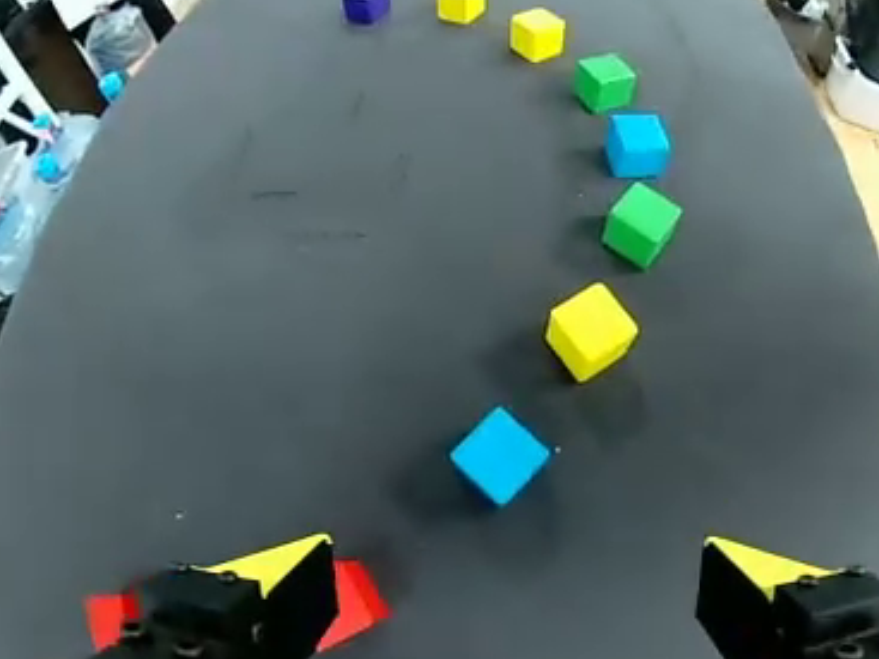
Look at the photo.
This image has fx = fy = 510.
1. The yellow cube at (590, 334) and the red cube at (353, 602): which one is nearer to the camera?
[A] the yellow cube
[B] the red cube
B
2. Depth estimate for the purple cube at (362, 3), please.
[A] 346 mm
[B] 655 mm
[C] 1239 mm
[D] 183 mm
A
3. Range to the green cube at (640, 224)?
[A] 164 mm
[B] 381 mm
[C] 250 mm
C
